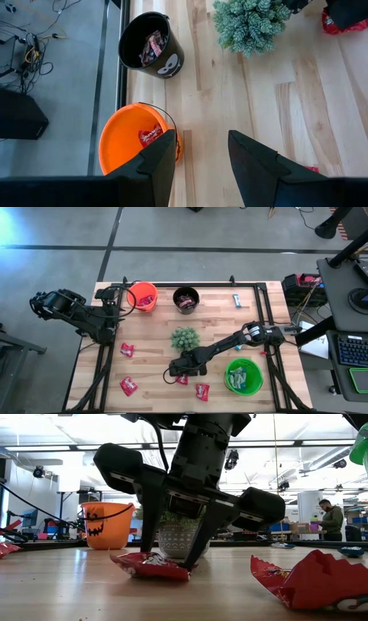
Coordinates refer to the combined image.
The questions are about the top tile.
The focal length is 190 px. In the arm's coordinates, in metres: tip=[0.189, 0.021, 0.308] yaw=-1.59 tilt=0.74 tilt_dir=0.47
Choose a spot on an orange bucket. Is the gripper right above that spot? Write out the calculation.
Orange bucket: at (124, 143)
Going straight down, the gripper lands at: (251, 154)
Gap right in the image: about -0.268 m
Gap up in the image: about 0.025 m
Image right, in the arm's axes = (cos(yaw), sin(yaw)) = (cos(-1.59), sin(-1.59)) = (-0.019, -1.000)
Image up, in the arm's axes = (-sin(yaw), cos(yaw)) = (1.000, -0.019)
Move = gap right * image right + gap up * image up = -0.268 * (-0.019, -1.000) + 0.025 * (1.000, -0.019) = (0.030, 0.268) m
New position = tip + move = (0.189, 0.021) + (0.030, 0.268) = (0.219, 0.289) m
Distance to move = sqrt(0.030^2 + 0.268^2) = 0.270 m
Lined up (within 0.02 m)? 0.270 >= 0.02, so no
